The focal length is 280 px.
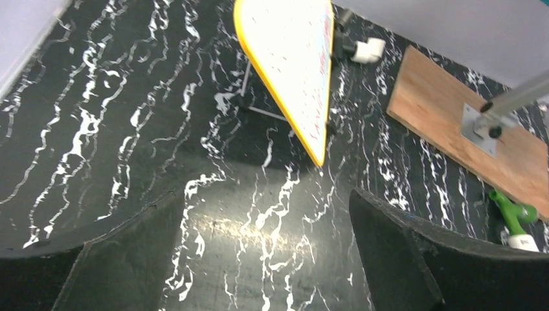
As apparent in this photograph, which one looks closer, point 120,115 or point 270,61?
point 270,61

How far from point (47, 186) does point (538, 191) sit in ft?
2.991

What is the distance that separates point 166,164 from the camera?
0.380 metres

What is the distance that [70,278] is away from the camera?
2.56 inches

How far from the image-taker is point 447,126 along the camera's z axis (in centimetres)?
59.3

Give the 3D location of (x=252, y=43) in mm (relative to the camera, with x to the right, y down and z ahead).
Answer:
(-15, -97, 236)

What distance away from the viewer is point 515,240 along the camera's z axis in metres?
0.513

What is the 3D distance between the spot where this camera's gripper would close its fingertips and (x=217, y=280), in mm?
251

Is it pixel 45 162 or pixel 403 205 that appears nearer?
pixel 45 162

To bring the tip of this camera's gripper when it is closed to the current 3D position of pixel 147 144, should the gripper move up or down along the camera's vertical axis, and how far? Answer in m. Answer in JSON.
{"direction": "up", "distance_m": 0.037}

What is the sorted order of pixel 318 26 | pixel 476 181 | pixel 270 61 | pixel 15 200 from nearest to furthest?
pixel 270 61 → pixel 15 200 → pixel 318 26 → pixel 476 181

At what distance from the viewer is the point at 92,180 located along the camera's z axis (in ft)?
1.126

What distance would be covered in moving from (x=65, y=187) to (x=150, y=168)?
0.098 metres

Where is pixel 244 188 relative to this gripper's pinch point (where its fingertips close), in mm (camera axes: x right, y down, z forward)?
(-34, 26, 256)

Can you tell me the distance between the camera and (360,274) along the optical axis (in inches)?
16.49

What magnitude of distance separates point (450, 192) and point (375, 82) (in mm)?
265

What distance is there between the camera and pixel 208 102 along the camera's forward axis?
1.426 ft

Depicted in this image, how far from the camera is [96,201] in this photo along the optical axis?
336 mm

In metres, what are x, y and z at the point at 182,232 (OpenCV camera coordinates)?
(-0.111, 0.095, 0.357)

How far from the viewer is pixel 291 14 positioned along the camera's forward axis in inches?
13.14

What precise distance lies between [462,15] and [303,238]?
61.6 cm

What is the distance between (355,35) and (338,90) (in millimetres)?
169

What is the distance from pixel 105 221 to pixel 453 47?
0.842 meters

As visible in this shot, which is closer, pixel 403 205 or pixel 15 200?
pixel 15 200

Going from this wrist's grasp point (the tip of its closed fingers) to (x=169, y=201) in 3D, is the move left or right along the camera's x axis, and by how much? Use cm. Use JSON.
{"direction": "left", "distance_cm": 4.3}

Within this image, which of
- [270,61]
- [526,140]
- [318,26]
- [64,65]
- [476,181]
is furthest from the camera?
[526,140]

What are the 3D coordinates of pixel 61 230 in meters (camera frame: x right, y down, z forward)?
(-0.237, 0.083, 0.315)
